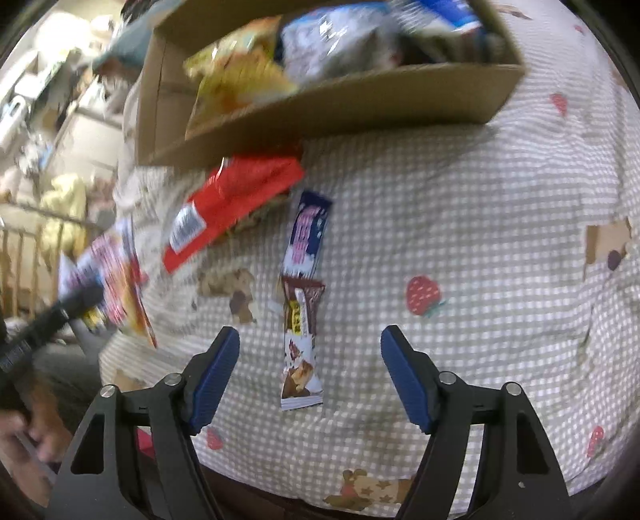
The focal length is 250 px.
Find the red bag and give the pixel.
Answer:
(232, 204)

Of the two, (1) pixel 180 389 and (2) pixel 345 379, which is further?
(2) pixel 345 379

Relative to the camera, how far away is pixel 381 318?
138mm

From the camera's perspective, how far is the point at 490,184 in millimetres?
111

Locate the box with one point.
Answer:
(340, 108)

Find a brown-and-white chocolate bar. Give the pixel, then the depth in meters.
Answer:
(300, 340), 0.149 meters

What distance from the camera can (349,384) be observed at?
138 mm

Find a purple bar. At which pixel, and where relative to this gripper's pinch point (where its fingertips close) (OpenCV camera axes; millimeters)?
(306,236), offset (-3, -55, 24)

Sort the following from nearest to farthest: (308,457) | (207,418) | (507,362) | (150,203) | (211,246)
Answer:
1. (207,418)
2. (507,362)
3. (308,457)
4. (211,246)
5. (150,203)

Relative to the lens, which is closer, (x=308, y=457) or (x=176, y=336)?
(x=308, y=457)

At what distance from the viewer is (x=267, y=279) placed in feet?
0.58

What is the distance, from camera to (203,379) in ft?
0.24

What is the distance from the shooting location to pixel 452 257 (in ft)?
0.40

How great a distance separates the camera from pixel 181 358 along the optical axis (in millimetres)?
206

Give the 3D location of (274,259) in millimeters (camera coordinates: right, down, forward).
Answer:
(-25, -5, 175)

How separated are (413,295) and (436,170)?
7.7 centimetres

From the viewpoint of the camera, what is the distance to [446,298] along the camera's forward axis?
0.399ft

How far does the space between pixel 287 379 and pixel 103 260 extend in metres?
0.16

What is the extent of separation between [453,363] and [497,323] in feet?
0.11

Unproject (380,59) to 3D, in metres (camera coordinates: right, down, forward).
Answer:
(0.040, -0.118, 0.099)

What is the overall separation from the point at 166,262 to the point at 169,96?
0.17 metres
